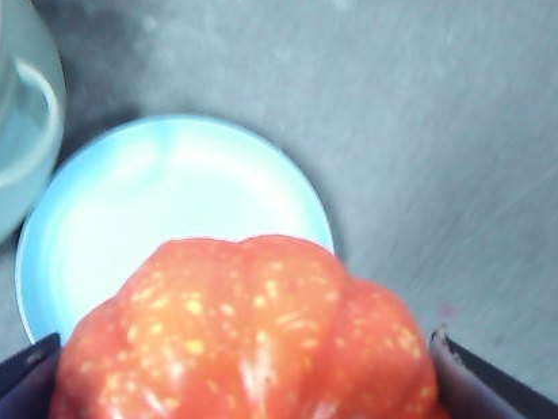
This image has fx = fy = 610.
In this photo, of pixel (100,350) and pixel (507,41), the more distant one is pixel (507,41).
As the crow flies, pixel (507,41) to pixel (100,350) is 42.7 centimeters.
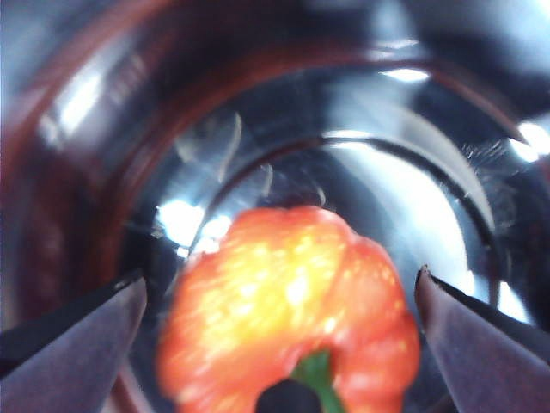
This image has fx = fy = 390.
As the crow flies, pixel (167,366) to pixel (105,33) is 9.6 centimeters.
